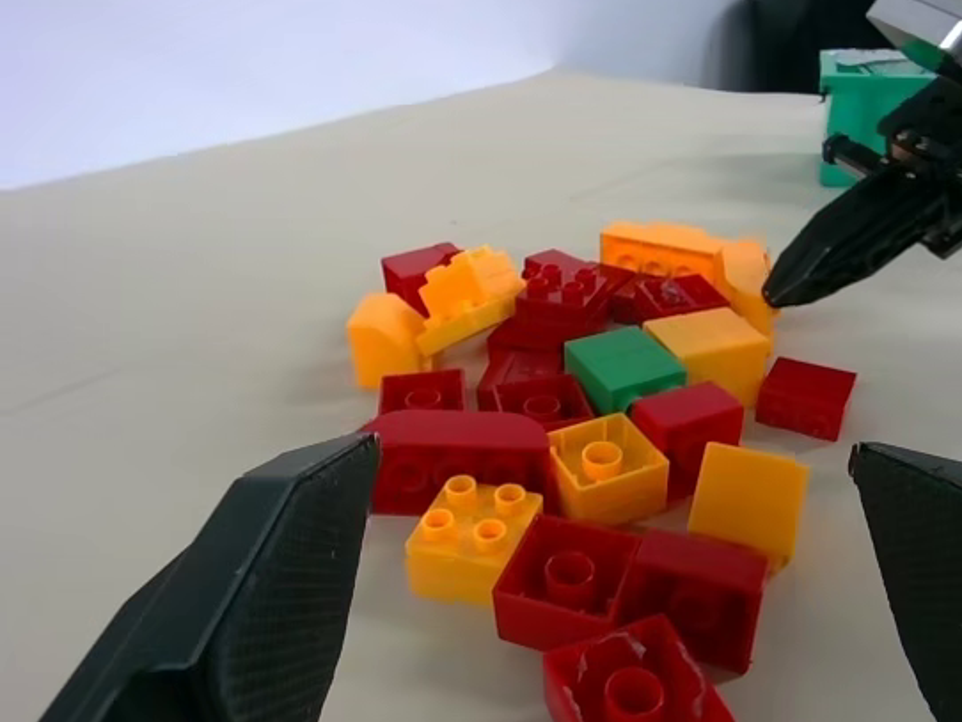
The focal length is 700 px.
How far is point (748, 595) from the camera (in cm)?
16.1
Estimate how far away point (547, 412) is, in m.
0.237
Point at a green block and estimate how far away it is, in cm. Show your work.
Position in the image: (622, 364)
Edges: (580, 383), (663, 347)
Size in the image = sqrt((663 - 580)^2 + (383 - 347)^2) = 90 px
Real size: about 3.3 cm
Depth = focal length * real size / size in the image = 700 * 3.3 / 90 = 25.7 cm
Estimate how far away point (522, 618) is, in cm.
17.4
